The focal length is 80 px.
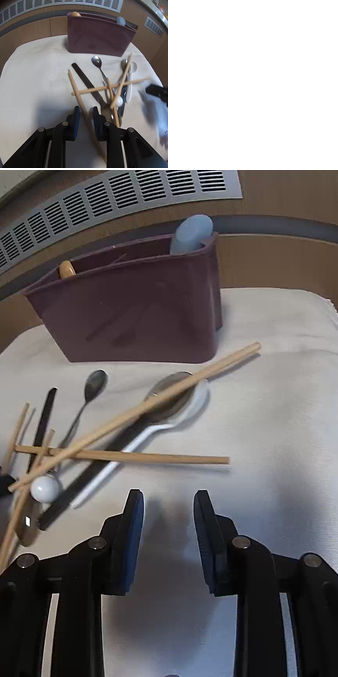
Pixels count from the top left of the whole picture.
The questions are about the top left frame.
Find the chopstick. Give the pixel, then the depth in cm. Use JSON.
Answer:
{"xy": [77, 90], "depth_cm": 14.3}

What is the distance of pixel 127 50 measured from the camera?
0.263m

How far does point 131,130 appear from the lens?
0.058 meters

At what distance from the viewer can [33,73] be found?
15.7 centimetres

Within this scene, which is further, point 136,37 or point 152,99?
point 136,37

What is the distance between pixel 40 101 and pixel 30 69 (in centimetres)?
9.5

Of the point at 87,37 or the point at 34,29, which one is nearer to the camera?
the point at 87,37

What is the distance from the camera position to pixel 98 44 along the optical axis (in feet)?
0.622

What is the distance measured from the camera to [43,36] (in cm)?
26.2

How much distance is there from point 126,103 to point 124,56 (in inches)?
6.96

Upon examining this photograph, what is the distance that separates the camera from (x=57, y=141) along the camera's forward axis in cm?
5.2

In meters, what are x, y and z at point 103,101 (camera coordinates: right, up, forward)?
(0.035, -0.031, 0.139)

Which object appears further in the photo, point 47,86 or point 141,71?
point 141,71

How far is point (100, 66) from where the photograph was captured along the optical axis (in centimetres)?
19.0

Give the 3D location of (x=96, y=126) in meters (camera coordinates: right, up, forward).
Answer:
(0.014, -0.046, 0.077)

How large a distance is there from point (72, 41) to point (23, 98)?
169mm

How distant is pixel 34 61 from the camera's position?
179 millimetres
